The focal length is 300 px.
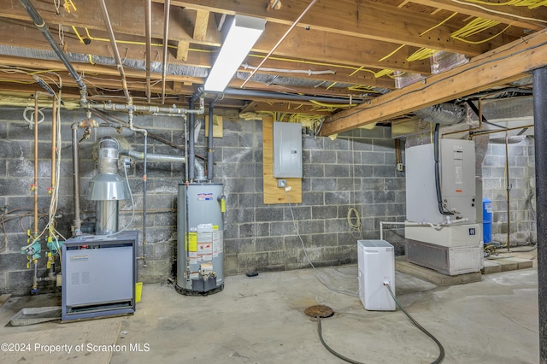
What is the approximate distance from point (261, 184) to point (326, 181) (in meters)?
1.01

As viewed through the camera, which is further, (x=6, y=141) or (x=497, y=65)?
(x=6, y=141)

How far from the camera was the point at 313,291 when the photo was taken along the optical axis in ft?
11.0

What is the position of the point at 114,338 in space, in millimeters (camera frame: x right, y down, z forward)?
(-1231, 1218, 2348)

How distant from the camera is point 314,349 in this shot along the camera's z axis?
2199 mm

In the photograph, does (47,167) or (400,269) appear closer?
(47,167)

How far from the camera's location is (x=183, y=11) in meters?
1.97

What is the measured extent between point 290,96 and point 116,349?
271 centimetres

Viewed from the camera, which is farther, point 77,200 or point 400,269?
point 400,269

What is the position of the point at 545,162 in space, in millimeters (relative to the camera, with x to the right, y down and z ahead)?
(1701, -120, 1890)

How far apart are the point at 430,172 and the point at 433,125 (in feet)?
1.96

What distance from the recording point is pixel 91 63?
2.40 m

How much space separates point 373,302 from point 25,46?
11.3ft

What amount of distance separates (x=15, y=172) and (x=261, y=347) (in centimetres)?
320

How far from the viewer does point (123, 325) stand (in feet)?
8.55

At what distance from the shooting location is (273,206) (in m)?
4.21

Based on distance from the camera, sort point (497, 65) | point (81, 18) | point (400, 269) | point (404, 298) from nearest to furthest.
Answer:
point (81, 18)
point (497, 65)
point (404, 298)
point (400, 269)

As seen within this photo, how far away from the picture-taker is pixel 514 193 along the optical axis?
5.73 metres

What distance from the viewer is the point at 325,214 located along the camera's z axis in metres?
4.45

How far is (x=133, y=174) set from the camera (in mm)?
3641

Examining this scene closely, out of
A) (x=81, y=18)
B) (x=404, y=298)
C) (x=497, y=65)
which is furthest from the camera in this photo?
(x=404, y=298)

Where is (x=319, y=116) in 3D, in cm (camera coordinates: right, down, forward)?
(65, -93, 429)

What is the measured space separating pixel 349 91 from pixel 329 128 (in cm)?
97
